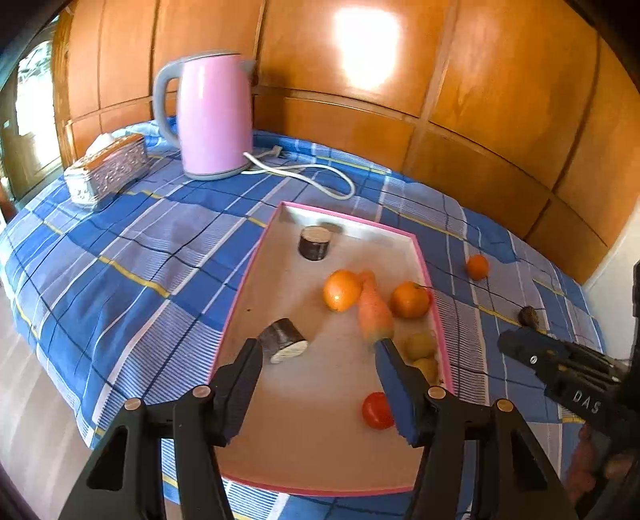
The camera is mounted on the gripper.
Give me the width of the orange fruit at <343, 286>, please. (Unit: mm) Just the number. 35
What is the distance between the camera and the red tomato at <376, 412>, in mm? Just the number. 158
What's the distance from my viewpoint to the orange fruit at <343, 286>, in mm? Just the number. 232
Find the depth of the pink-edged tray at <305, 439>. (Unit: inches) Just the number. 6.1
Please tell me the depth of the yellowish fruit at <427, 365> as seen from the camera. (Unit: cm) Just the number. 19.1
